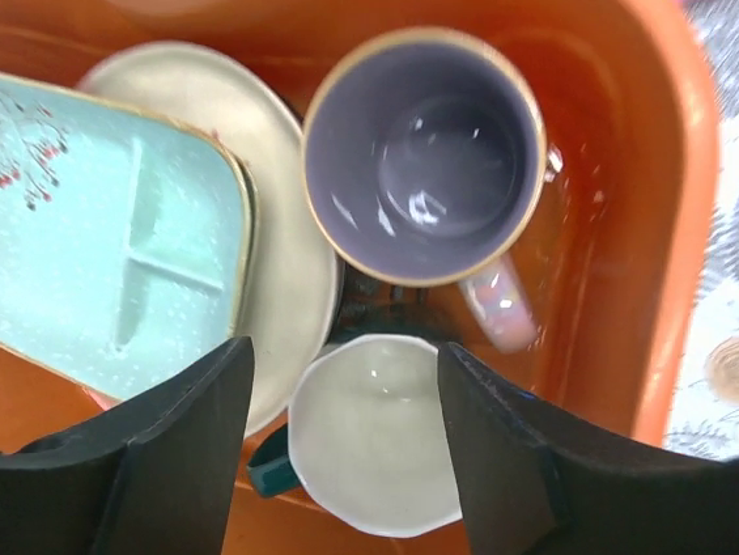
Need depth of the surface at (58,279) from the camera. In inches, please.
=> Estimated at 10.2 inches.
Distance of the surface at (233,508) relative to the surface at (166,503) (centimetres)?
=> The distance is about 21.2 centimetres.
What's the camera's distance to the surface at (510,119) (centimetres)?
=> Approximately 18.2 centimetres.
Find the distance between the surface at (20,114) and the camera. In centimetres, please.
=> Close to 24.8 centimetres.
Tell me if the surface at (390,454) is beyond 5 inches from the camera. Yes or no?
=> Yes.
